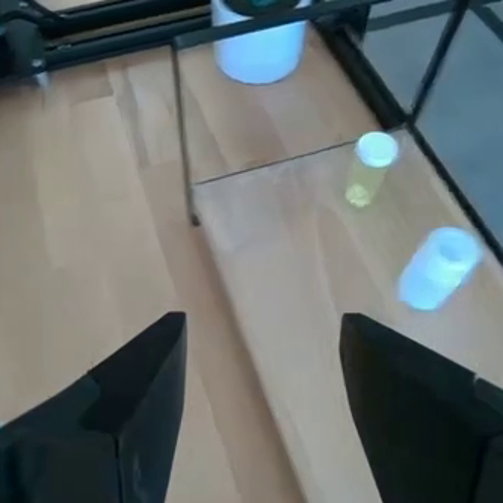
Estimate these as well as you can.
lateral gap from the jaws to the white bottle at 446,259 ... 129 millimeters to the right
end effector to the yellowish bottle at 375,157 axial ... 240 millimeters
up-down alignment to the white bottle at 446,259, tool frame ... 50 millimeters down
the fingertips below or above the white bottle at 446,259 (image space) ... below
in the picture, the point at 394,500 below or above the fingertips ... below
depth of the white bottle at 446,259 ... 295 millimeters
